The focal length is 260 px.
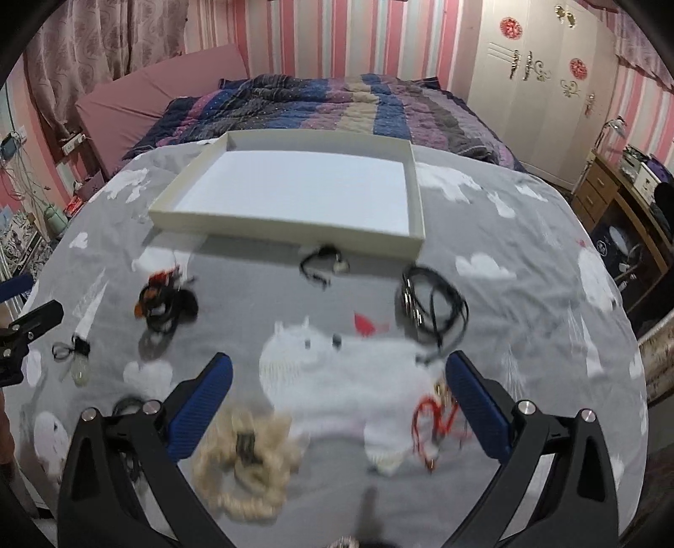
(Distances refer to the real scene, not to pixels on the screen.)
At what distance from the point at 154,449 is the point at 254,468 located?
0.124 m

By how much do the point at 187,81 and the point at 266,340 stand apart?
2269 mm

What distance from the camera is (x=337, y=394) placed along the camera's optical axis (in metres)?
0.181

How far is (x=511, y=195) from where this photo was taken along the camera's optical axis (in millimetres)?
355

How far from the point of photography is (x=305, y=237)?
10.35 inches

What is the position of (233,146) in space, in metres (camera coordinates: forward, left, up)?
(0.413, 0.195, 0.243)

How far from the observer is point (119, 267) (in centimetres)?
24.6

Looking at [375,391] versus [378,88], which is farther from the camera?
[378,88]

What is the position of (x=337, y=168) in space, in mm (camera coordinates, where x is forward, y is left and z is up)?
(369, 0, 164)

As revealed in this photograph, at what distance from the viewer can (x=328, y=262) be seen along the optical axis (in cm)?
25.7

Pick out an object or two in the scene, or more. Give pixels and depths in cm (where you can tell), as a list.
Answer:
- red cord (438,422)
- white wardrobe (535,76)
- black cord necklace (434,308)
- small black bracelet (322,264)
- wooden desk (624,202)
- shallow white tray (291,230): 25.7 cm

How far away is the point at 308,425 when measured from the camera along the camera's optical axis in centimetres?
16.5

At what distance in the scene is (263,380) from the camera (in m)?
0.184

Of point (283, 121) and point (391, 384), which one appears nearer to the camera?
point (391, 384)

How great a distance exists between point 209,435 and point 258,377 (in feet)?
0.202

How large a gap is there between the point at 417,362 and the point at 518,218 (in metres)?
0.289

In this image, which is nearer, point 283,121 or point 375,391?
point 375,391

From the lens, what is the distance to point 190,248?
26.5 cm
